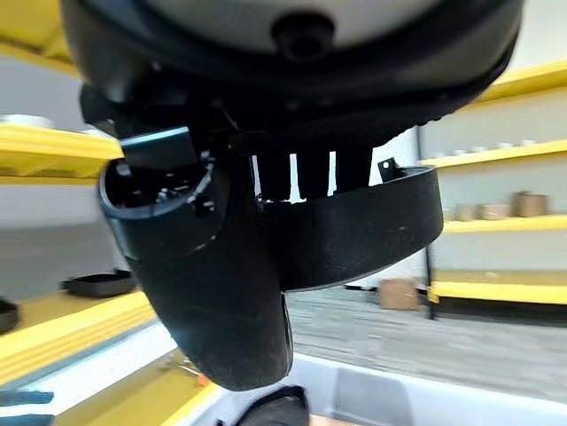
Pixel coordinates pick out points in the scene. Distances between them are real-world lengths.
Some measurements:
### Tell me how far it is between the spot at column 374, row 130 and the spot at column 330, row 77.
22 mm

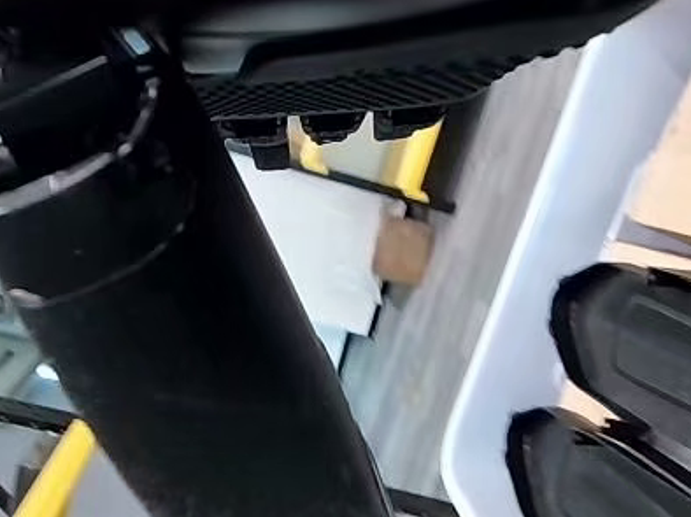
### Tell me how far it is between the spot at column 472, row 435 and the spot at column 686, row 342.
249 mm

